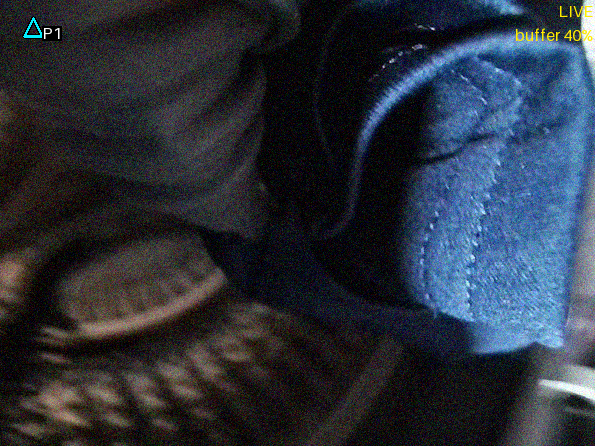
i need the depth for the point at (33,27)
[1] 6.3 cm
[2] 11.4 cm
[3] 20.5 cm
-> [1]
